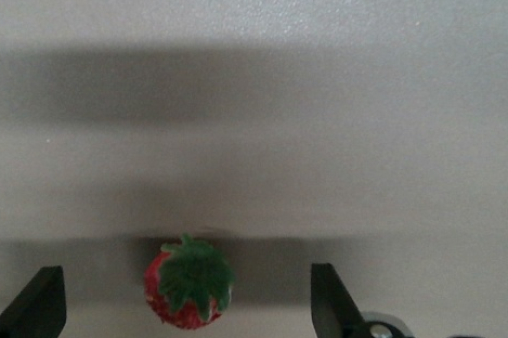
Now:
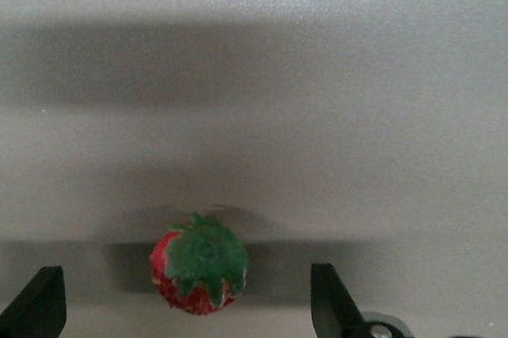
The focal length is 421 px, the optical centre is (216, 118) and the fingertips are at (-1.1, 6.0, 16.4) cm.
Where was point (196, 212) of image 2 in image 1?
[186, 234]
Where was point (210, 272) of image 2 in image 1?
[199, 289]
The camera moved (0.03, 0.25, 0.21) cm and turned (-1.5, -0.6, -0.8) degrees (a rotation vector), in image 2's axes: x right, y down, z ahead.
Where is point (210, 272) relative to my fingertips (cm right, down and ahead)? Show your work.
Match in image 1: (199, 289)
Lens distortion: small
Without the rotation = (199, 289) rotated by (1.5, 0.6, 0.8) degrees = (201, 276)
Parallax in x = 201 - 210 = -9 px, too small to triangulate
Depth ≈ 13.5 cm
Right of the camera = (x - centre x) × depth / focal length = (210 - 216) × 13.5 / 421 = -0.2 cm
Down from the camera = (y - centre y) × depth / focal length = (272 - 118) × 13.5 / 421 = 4.9 cm
From the fingertips = (right, down, depth) - fingertips = (-0.2, 4.9, 13.5) - (-1.1, 6.0, 16.4) = (0.9, -1.1, -2.9) cm
Would the fingertips close on that exact spot? maybe
